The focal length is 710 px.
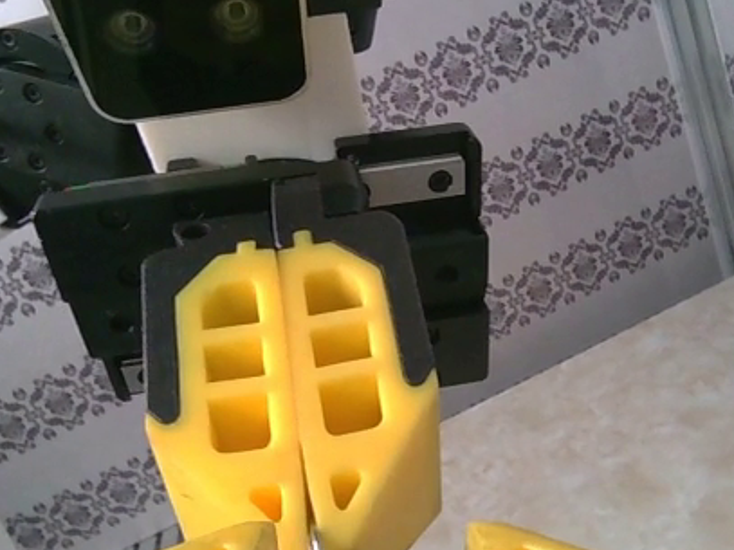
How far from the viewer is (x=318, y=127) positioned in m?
0.178

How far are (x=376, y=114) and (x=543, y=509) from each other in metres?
0.416

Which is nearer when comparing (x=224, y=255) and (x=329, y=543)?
(x=329, y=543)

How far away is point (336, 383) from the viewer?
12.3 cm

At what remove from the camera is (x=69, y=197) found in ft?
0.499

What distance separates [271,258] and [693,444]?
1.897 feet

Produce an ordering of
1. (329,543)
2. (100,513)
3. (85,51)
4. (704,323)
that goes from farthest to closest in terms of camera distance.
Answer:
(100,513)
(704,323)
(85,51)
(329,543)

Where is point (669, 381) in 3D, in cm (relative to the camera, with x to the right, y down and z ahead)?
(29.9, 10.5, 69.5)

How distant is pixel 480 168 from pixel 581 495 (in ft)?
1.684

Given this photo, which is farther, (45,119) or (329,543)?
(45,119)

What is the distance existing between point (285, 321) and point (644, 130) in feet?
2.485

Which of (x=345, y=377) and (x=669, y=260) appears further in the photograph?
(x=669, y=260)

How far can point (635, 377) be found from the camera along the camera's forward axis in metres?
0.724

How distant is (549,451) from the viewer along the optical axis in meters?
0.679

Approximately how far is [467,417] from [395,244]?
67.4 centimetres

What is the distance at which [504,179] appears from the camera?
0.783 m

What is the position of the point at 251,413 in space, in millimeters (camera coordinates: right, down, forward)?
(-20, 24, 122)

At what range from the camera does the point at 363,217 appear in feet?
0.476

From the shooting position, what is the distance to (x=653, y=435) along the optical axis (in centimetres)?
63.9

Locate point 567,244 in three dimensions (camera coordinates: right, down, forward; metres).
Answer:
(0.231, -0.035, 0.819)

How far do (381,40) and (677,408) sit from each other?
456mm

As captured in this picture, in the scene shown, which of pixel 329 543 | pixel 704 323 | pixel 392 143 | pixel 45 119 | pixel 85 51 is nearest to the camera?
pixel 329 543

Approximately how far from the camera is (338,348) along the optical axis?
13.0 centimetres
